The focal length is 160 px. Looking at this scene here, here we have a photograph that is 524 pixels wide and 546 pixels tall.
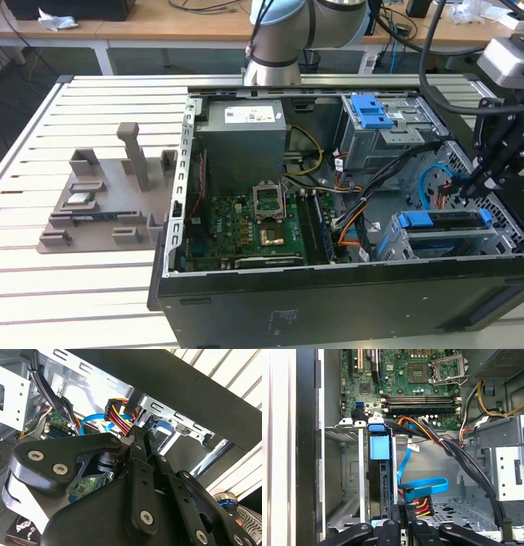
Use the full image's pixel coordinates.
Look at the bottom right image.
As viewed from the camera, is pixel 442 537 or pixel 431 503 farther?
pixel 431 503

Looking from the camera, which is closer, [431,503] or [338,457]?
[431,503]

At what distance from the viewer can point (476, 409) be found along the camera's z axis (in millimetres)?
344

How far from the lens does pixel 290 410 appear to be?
0.341 meters

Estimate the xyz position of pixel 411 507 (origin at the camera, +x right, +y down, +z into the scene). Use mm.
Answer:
(17, 52, 148)

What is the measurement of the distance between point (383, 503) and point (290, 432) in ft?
0.898

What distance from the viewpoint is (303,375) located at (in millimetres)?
168

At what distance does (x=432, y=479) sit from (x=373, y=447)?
8.9cm

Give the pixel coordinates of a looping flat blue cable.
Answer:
[425, 487]

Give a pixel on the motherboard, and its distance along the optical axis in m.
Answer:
[417,373], 0.336 m

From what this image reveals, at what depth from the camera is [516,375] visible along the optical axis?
0.313 m

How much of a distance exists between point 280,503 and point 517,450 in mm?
415

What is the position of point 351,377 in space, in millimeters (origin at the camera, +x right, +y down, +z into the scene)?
(-82, -146, 329)

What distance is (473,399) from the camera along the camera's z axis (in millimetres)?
342

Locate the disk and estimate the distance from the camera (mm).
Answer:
[383, 480], 187 mm

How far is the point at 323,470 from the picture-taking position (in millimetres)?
170

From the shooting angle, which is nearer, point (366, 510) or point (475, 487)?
point (366, 510)

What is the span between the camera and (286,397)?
343 millimetres

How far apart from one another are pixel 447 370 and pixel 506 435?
0.640ft

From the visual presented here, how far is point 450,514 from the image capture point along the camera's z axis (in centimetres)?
26.5
